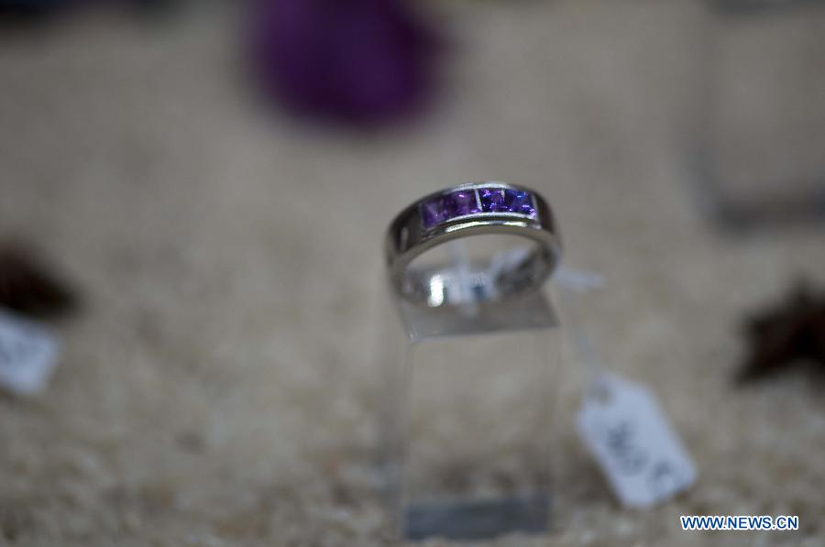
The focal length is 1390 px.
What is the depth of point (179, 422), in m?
0.194
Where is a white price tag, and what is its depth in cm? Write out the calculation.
Location: (633, 443)
Edge pixels: (595, 381), (668, 497)
Size in pixels = √((668 - 595)² + (497 - 381)²) = 137 px
Real size ≈ 1.7 cm
Distance = focal length × real size / size in pixels = 1390 × 1.7 / 137 = 17.2 cm
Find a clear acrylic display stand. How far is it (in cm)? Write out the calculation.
Location: (471, 414)
Edge pixels: (460, 244), (466, 538)
Size in pixels = √((466 - 460)² + (538 - 244)²) = 294 px
Real size ≈ 3.9 cm
Distance = focal length × real size / size in pixels = 1390 × 3.9 / 294 = 18.4 cm
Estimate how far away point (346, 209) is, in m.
0.248
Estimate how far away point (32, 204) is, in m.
0.246
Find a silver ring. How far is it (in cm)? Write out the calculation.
Location: (466, 224)
Edge pixels: (387, 259), (555, 230)
Size in pixels = √((555 - 387)² + (259 - 230)²) = 170 px
Real size ≈ 2.0 cm
Distance = focal length × real size / size in pixels = 1390 × 2.0 / 170 = 16.4 cm
